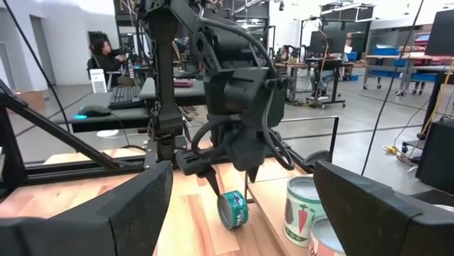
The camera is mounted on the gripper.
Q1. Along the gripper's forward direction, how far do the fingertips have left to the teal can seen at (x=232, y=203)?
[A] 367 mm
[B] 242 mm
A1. [B]

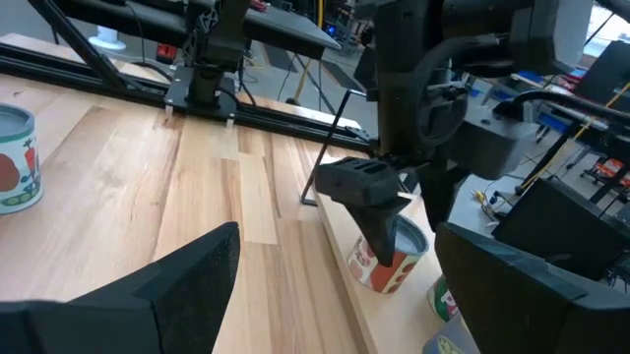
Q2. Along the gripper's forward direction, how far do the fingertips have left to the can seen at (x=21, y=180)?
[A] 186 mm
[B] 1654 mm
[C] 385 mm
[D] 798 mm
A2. [A]

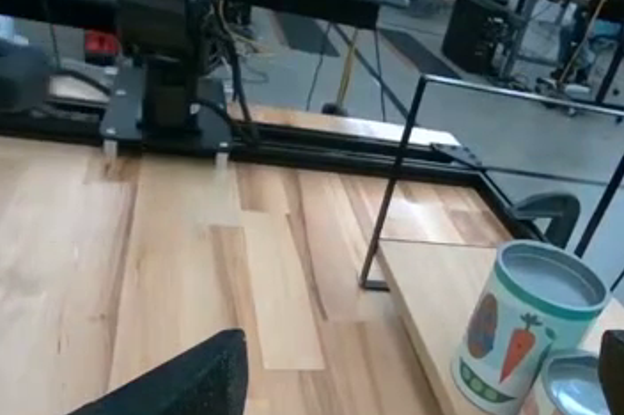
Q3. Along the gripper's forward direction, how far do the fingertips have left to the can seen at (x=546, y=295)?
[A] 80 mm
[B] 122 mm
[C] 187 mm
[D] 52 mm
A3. [C]

